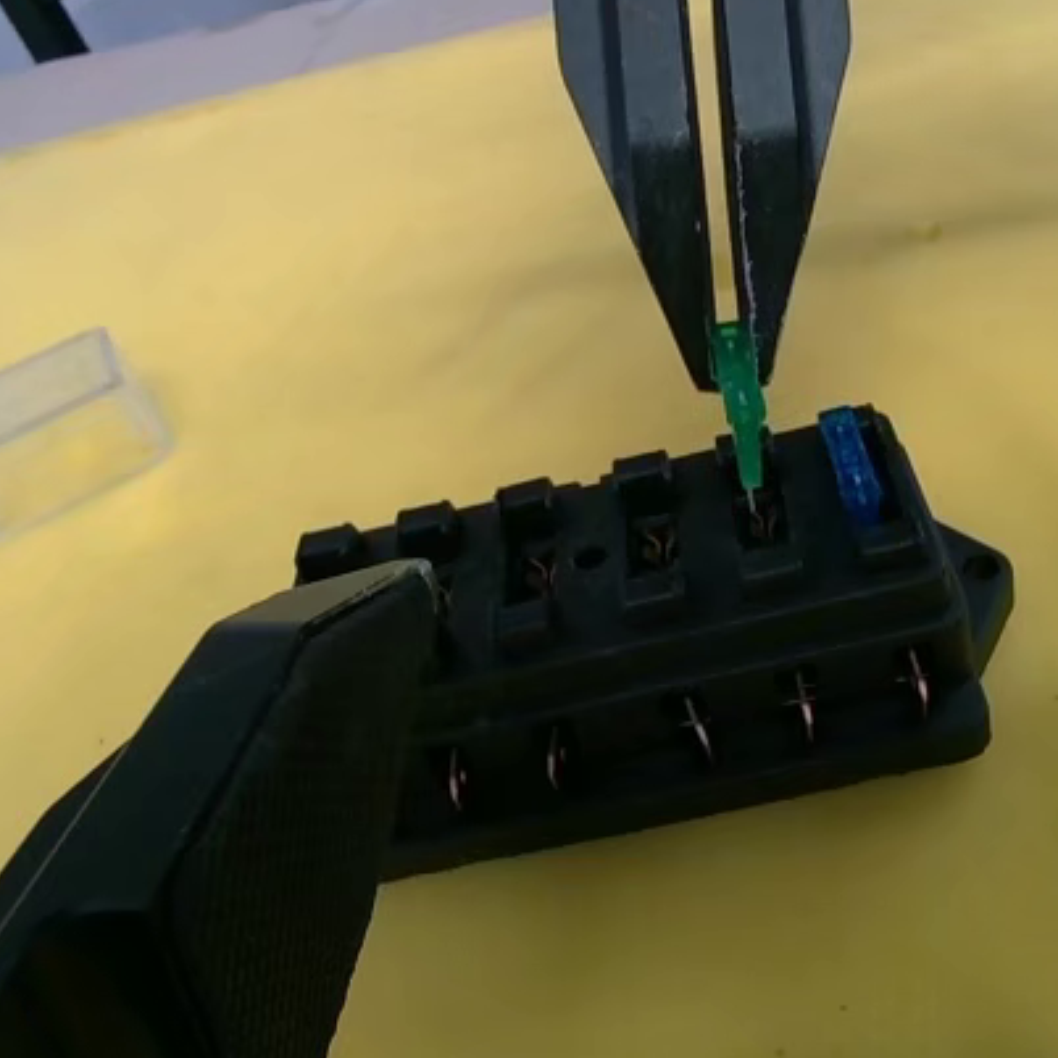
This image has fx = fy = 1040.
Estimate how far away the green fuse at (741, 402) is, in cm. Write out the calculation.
Actual span ≈ 2.2 cm
Edges: (728, 325), (757, 488)
Span in the image = sqrt((757 - 728)^2 + (488 - 325)^2) = 166 px
Distance = focal length * actual span / span in the image = 1040 * 2.2 / 166 = 13.8 cm
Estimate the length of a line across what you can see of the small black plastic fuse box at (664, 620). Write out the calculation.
Actual span ≈ 5.0 cm
Edges: (627, 459), (709, 813)
Span in the image = sqrt((709 - 627)^2 + (813 - 459)^2) = 363 px
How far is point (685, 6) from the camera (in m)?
0.13
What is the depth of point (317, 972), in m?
0.07
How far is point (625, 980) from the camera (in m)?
0.13
